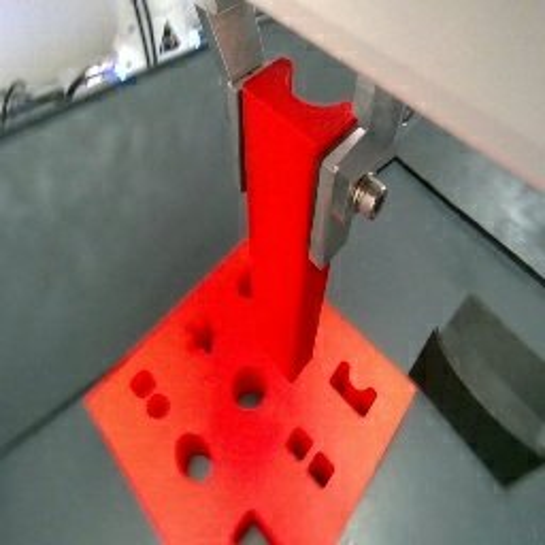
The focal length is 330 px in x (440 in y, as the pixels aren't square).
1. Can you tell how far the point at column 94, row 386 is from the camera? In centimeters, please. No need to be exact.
38 cm.
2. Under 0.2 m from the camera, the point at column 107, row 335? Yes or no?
No.
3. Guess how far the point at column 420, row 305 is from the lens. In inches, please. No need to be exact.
17 in.
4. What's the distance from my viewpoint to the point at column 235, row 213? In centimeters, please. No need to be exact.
44 cm.
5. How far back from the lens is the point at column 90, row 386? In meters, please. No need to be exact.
0.38 m.
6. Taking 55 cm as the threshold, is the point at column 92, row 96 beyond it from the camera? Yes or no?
No.
